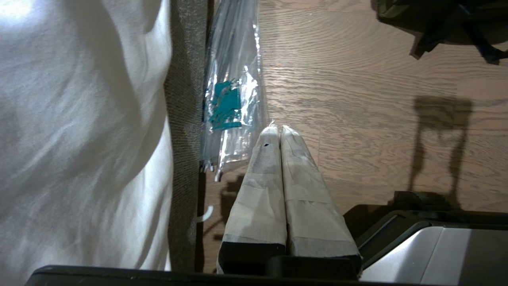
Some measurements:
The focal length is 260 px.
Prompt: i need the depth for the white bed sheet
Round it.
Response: ~16cm

